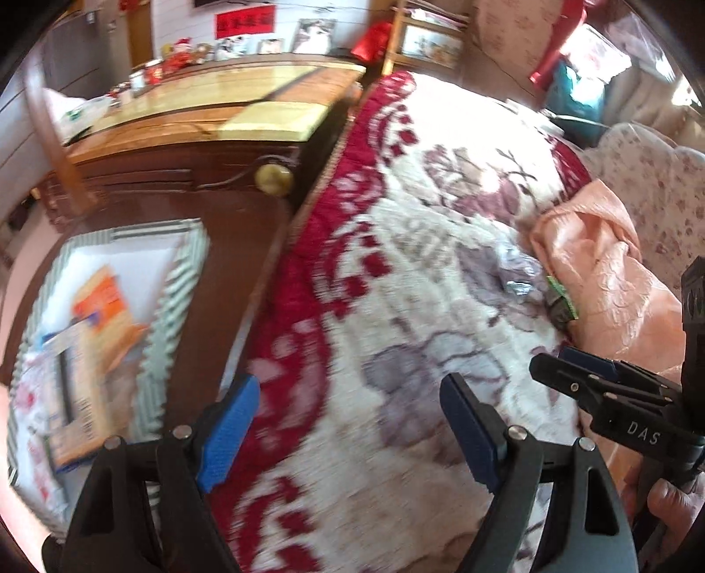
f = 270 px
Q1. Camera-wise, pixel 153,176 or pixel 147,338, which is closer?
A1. Pixel 147,338 is nearer the lens.

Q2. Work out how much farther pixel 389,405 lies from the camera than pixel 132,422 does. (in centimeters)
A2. 6.9 cm more distance.

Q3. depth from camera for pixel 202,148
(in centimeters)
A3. Roughly 42.8 cm.

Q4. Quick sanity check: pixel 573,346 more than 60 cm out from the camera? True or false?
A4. False.

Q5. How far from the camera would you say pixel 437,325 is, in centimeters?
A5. It's 23.5 cm away.

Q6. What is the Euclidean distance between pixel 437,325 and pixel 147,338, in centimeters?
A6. About 23.6 cm.

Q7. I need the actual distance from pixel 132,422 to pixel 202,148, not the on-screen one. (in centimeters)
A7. My estimate is 52.5 cm.

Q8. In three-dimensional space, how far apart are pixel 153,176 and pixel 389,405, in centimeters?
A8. I'd say 72.2 cm.

